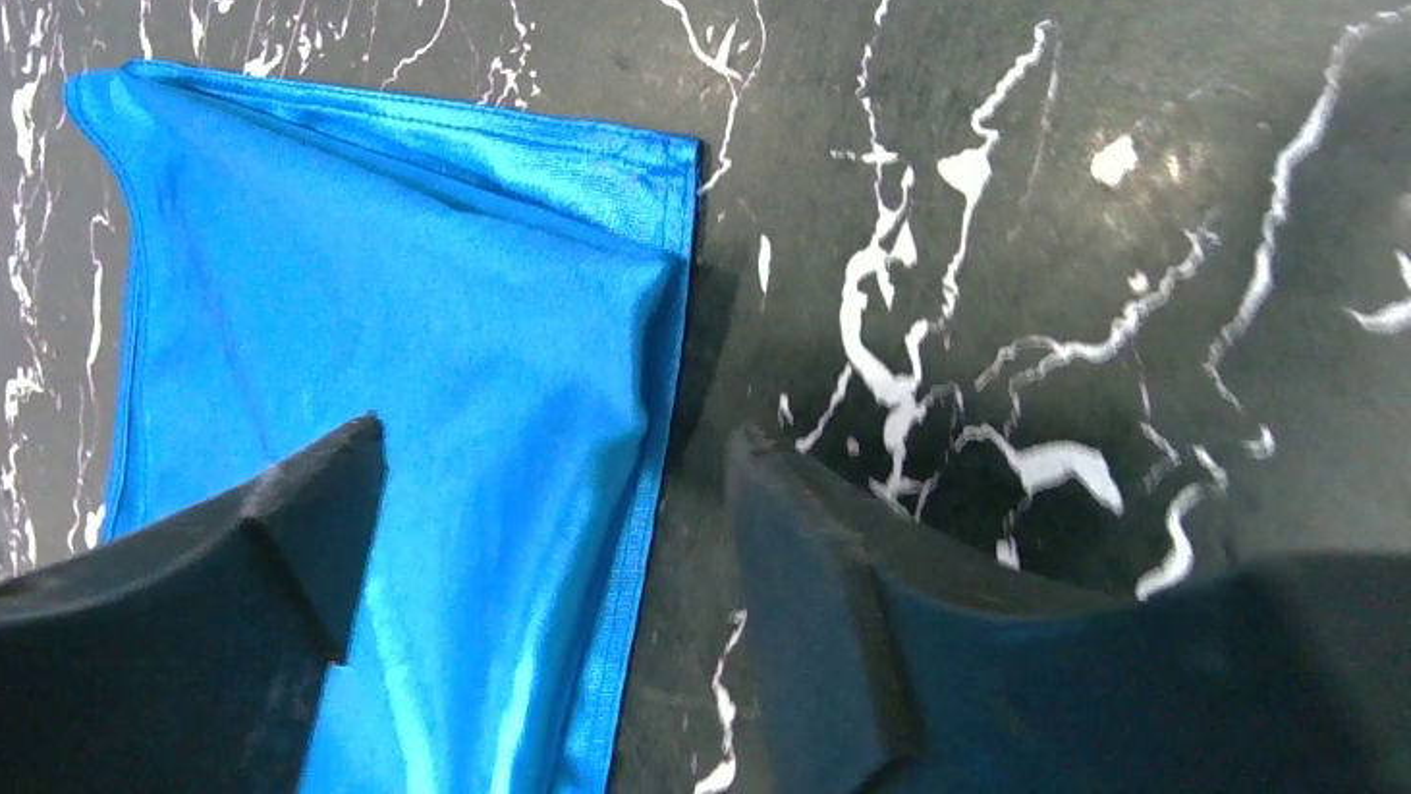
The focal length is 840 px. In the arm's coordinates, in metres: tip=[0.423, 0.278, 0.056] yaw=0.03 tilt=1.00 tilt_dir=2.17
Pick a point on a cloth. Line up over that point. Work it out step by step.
Cloth: pixel (414, 254)
Going straight down, the gripper lands at: (663, 411)
Offset right in the image ≈ -0.075 m
Offset up in the image ≈ 0.034 m
Image right, in the arm's axes = (cos(yaw), sin(yaw)) = (cos(0.03), sin(0.03)) = (1.000, 0.030)
Image up, in the arm's axes = (-sin(yaw), cos(yaw)) = (-0.030, 1.000)
Move = offset right × image right + offset up × image up = -0.075 × (1.000, 0.030) + 0.034 × (-0.030, 1.000) = (-0.076, 0.032) m
New position = tip + move = (0.423, 0.278) + (-0.076, 0.032) = (0.347, 0.310) m
Distance to move = √((-0.076)² + 0.032²) = 0.082 m
Lined up before the move (within 0.02 m)? 0.082 ≥ 0.02, so no
